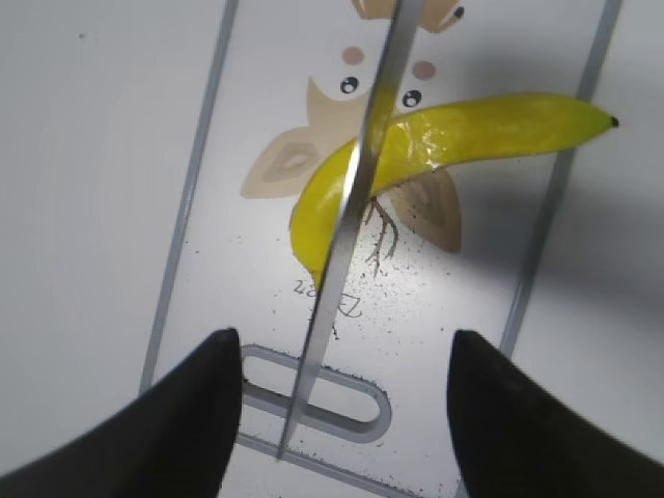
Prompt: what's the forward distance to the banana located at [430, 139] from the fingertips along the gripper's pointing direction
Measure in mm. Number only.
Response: 163

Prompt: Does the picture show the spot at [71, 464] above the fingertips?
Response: no

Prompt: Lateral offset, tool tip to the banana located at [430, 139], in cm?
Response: right 4.6

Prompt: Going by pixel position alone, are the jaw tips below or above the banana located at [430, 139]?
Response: below

